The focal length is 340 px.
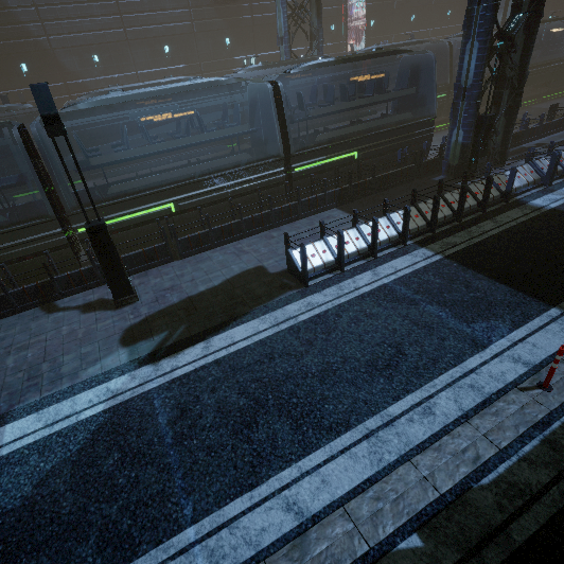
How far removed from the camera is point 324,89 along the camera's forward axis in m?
14.9

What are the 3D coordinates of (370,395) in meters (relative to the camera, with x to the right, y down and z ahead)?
(1.59, 2.06, 6.43)

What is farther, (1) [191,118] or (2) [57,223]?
(1) [191,118]

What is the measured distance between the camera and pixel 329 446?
5711 mm

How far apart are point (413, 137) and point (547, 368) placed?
12.8 meters

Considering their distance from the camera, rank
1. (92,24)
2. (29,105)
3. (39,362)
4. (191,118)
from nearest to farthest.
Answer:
(39,362) → (191,118) → (29,105) → (92,24)

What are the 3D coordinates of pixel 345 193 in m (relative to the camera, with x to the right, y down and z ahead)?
(2.49, -3.60, 13.69)

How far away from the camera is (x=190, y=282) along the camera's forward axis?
1015 cm

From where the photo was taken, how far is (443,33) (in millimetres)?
42958

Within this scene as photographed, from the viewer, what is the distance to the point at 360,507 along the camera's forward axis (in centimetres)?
496

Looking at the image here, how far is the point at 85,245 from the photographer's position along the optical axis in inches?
434

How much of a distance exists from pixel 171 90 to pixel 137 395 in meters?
9.87

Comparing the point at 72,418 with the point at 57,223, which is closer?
the point at 72,418

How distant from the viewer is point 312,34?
22.7 m

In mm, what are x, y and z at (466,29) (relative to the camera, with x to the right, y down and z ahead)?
(6658, -9194, 12337)

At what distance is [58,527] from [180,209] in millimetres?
9510

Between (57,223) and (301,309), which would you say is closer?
(301,309)

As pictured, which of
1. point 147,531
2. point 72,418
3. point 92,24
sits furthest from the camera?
point 92,24

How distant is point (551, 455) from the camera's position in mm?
5391

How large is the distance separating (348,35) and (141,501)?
45349 mm

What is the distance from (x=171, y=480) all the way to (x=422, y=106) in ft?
59.4

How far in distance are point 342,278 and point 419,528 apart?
19.3 ft

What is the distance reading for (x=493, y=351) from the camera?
7.06 metres
